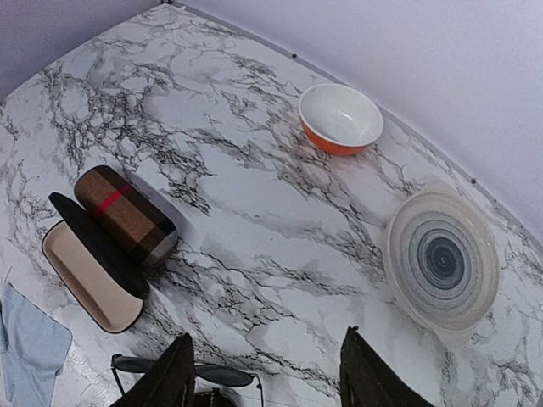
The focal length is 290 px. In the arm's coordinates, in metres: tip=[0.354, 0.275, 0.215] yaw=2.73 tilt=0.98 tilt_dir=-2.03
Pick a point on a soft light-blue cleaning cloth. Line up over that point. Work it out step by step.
Soft light-blue cleaning cloth: pixel (35, 342)
Where the gripper would land: (252, 354)
Error right in the image ≈ -0.259 m
Error up in the image ≈ -0.020 m (as if seen from straight overhead; perspective puts the point's pixel above the landing spot)
Image right, in the arm's axes = (cos(yaw), sin(yaw)) = (cos(2.73), sin(2.73)) = (-0.916, 0.400)
Image up, in the arm's axes = (-sin(yaw), cos(yaw)) = (-0.400, -0.916)
Move = error right × image right + error up × image up = -0.259 × (-0.916, 0.400) + (-0.020) × (-0.400, -0.916) = (0.245, -0.085) m
Goal = tip + move = (0.354, 0.275) + (0.245, -0.085) = (0.599, 0.190) m
Length of the move = √(0.245² + (-0.085)²) = 0.259 m
Lined up already (within 0.02 m)? 0.259 ≥ 0.02, so no
